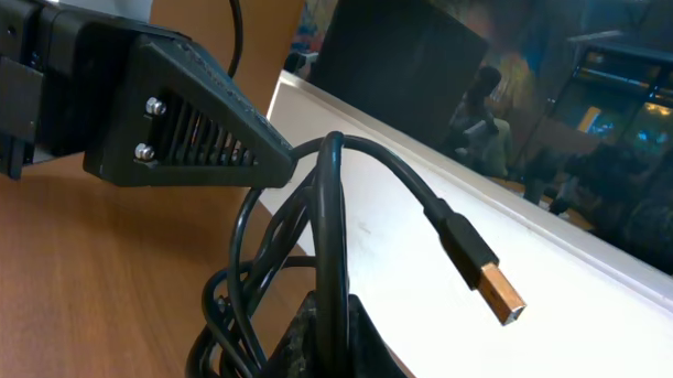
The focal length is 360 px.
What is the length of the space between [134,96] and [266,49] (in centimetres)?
93.8

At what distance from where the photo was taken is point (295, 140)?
1021 mm

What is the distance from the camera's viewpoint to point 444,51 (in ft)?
4.22

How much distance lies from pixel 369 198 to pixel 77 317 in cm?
56.6

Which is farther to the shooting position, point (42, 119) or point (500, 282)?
point (42, 119)

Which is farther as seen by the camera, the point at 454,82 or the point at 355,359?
the point at 454,82

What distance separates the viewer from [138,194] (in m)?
0.92

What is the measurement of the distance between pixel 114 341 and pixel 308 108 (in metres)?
0.69

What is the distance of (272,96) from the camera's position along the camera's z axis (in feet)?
3.62

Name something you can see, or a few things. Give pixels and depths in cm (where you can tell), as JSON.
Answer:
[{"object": "cables", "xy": [335, 209]}, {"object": "gold USB plug", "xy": [494, 281], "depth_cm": 9.9}]

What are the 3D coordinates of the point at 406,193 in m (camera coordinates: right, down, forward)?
(0.144, 0.009, 0.729)

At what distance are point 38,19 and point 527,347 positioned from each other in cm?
65.9

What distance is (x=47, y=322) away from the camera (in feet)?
1.72

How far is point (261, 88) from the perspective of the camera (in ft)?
3.49

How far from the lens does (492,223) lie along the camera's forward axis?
600 mm

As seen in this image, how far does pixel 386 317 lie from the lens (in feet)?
2.48

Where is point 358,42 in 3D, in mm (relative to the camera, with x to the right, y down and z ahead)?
(70, -463, 1123)

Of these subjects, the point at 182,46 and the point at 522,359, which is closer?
the point at 182,46
